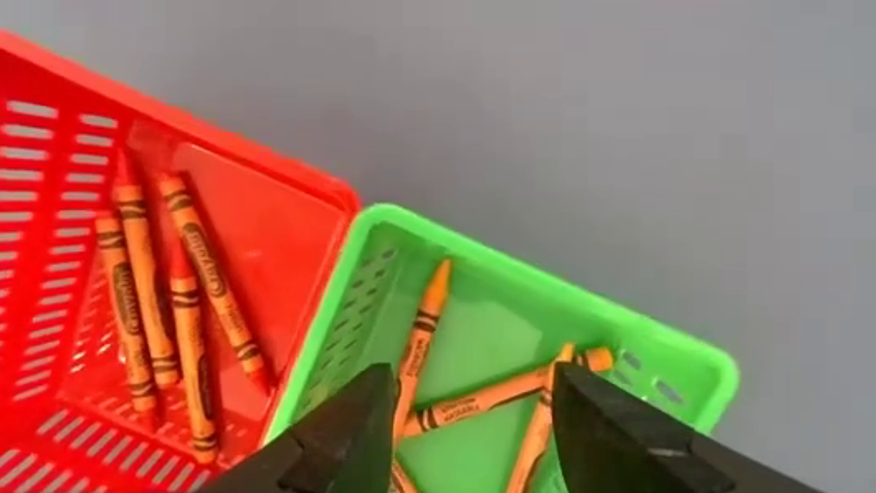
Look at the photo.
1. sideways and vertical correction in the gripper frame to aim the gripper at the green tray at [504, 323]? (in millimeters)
Right by 18 millimeters; down by 25 millimeters.
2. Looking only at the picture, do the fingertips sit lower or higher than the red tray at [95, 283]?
Lower.
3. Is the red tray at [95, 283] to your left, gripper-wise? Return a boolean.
True
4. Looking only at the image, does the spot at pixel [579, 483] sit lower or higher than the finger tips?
Lower.
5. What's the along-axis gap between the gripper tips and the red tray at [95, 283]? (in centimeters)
Roughly 10.4 centimeters.
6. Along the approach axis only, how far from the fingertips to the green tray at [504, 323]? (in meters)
Roughly 0.088 meters.
